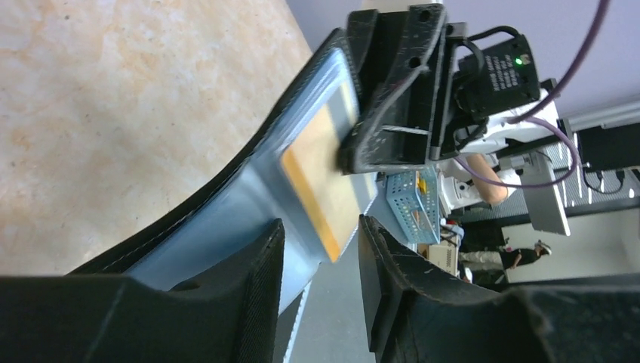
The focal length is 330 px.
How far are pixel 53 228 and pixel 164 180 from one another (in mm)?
97

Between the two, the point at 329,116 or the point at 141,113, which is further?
the point at 141,113

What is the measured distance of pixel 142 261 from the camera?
0.322 feet

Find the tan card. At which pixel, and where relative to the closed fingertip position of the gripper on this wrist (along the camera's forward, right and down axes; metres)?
[321,178], offset (0.001, -0.002, -0.021)

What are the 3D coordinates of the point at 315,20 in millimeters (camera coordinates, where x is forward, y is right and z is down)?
(680, -21, -336)

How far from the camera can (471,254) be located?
14.072 ft

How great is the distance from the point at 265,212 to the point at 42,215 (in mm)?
188

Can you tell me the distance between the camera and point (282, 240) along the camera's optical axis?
0.419ft

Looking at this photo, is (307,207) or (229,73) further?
(229,73)

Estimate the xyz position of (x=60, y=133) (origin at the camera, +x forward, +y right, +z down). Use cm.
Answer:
(23.6, -19.4, -3.5)

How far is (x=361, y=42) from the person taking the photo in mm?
208

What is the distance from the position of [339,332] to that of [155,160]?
1.210ft

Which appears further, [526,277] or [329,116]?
[526,277]

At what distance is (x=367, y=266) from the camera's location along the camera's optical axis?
12.1 centimetres

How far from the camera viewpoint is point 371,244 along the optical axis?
0.115 metres

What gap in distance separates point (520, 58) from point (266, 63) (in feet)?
1.181

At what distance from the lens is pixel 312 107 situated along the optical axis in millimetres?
133

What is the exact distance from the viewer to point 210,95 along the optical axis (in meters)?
0.382
